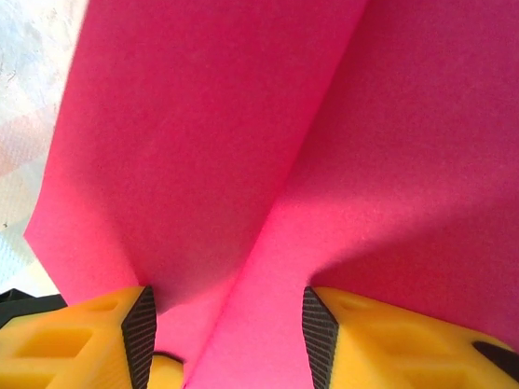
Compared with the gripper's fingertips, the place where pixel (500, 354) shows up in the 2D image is lower.
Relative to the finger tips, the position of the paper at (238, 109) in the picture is higher.
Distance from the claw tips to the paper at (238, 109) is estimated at 52 mm.
